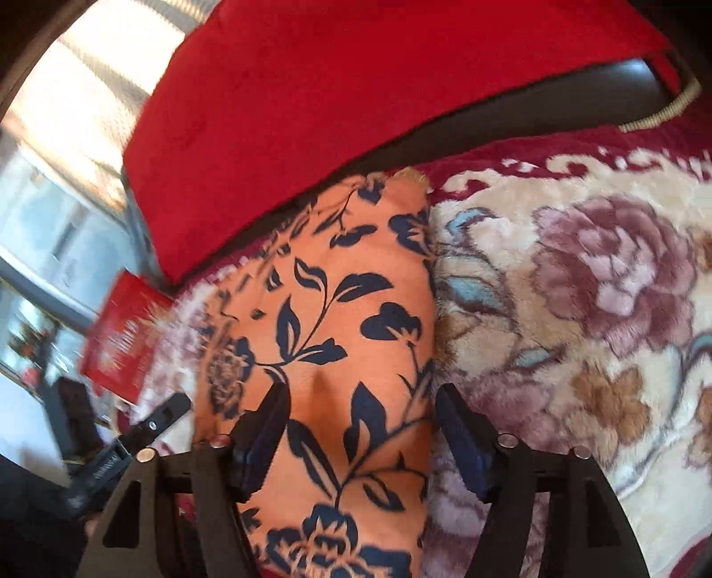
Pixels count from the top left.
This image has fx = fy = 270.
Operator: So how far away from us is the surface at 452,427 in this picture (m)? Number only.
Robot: 0.089
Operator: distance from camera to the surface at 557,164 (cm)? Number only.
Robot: 17.7
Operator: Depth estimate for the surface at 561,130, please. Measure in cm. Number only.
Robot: 19.5
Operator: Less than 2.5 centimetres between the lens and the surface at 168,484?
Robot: No.
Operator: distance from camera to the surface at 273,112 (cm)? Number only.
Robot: 32.3
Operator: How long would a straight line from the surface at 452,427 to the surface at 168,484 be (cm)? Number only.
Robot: 9.9
